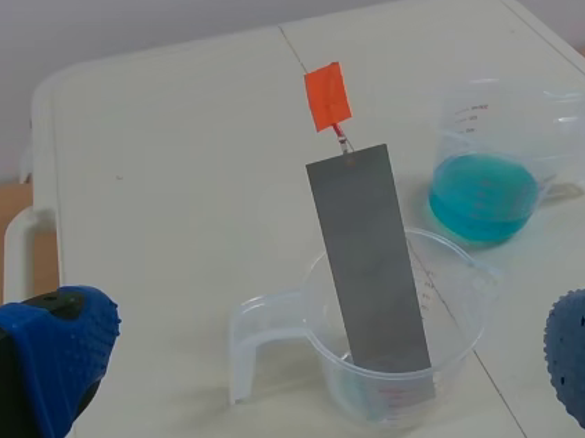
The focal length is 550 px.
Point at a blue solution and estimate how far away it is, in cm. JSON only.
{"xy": [486, 194], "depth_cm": 37.0}
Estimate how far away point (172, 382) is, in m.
0.343
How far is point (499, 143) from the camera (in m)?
0.413
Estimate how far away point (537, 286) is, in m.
0.375
